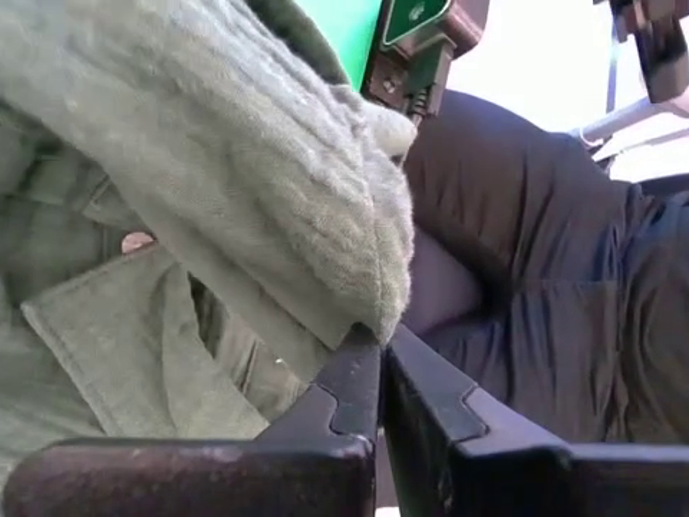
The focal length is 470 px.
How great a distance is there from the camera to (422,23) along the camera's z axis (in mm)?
220

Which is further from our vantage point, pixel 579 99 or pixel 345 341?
pixel 579 99

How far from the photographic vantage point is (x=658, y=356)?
22.01 inches

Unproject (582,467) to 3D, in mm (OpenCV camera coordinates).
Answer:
(17, 15, 35)

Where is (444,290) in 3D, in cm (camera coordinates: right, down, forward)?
(12.0, 3.9, 57.1)

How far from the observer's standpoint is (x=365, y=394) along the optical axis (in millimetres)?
70

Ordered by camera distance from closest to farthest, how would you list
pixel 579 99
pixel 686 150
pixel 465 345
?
pixel 465 345, pixel 686 150, pixel 579 99

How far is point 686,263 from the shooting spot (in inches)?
23.13

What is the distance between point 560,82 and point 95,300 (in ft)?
7.10

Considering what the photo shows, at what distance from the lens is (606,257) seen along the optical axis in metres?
0.61

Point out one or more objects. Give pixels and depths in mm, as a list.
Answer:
- olive shirt (369,293): 106 mm

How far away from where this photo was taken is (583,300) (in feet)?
1.92

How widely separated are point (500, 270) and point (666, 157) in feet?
4.91

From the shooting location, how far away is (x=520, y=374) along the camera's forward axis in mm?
542

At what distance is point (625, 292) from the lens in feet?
1.95

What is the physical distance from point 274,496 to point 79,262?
0.14 metres

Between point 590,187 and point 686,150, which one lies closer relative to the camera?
point 590,187

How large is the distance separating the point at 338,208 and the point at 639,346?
58.7cm
